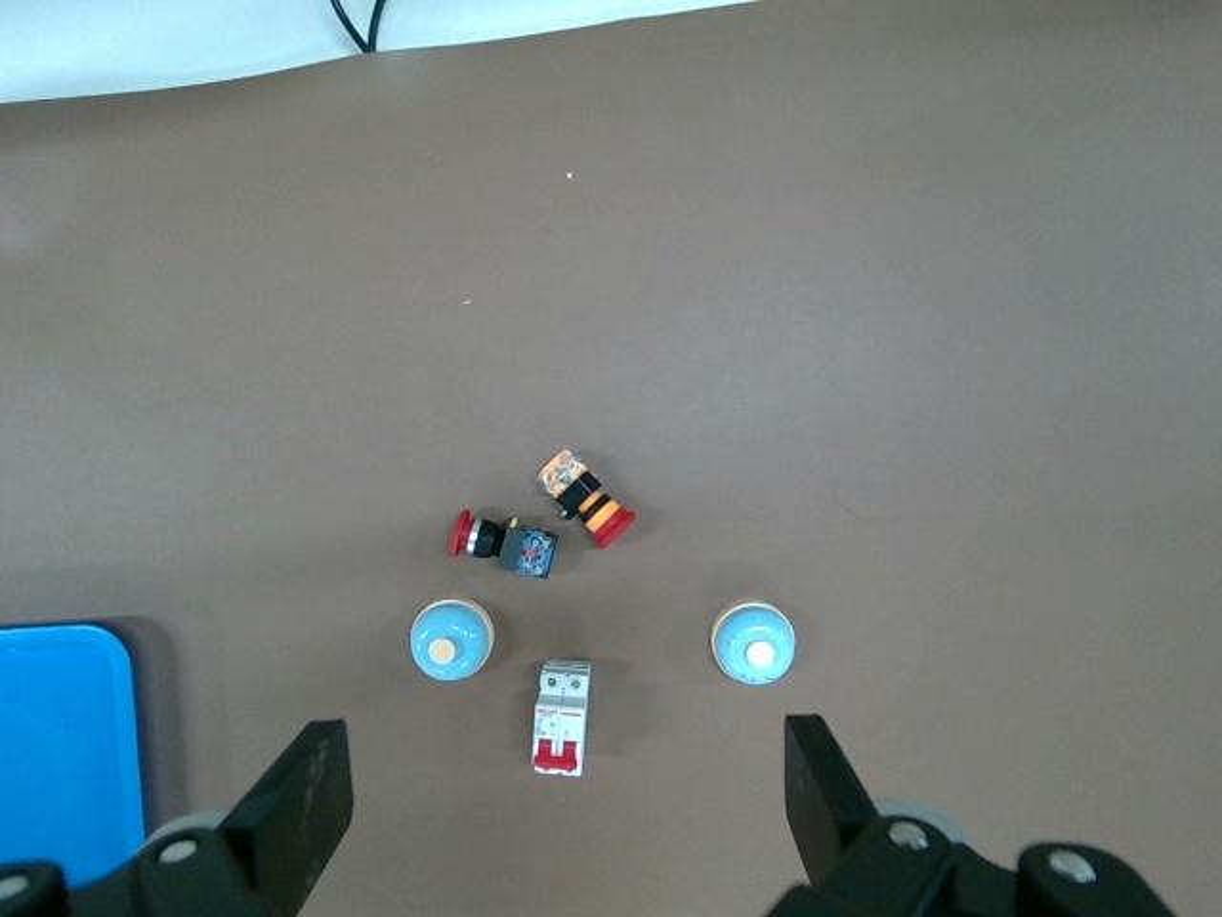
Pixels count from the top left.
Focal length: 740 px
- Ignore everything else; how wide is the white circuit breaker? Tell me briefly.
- Approximately 3.6 centimetres.
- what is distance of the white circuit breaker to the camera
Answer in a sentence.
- It's roughly 52.5 centimetres from the lens.
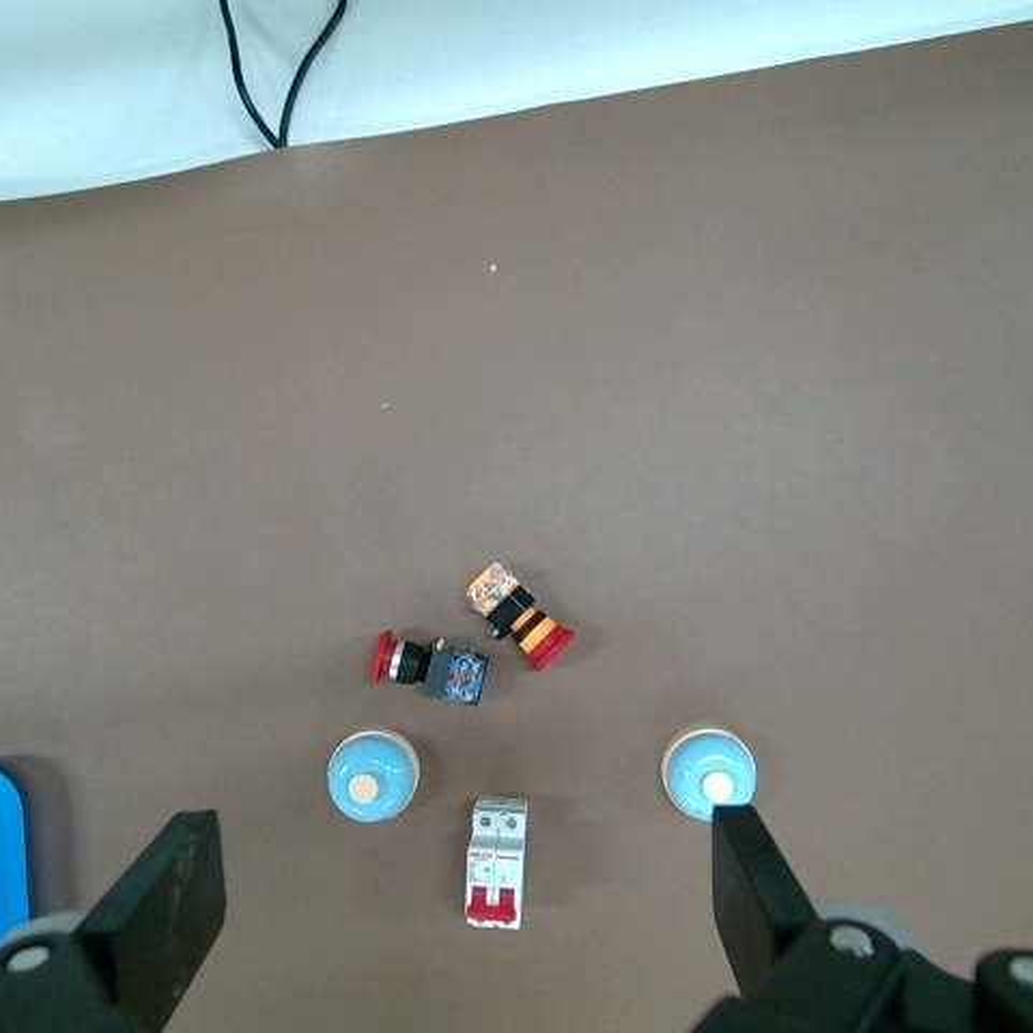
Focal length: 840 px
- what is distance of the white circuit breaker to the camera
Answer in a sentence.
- It's roughly 55.6 centimetres from the lens.
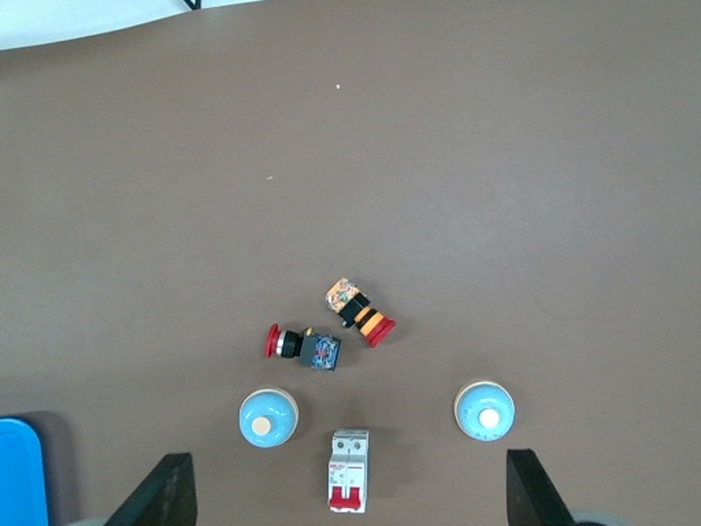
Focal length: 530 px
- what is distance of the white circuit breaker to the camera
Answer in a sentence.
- It's roughly 52.5 centimetres from the lens.
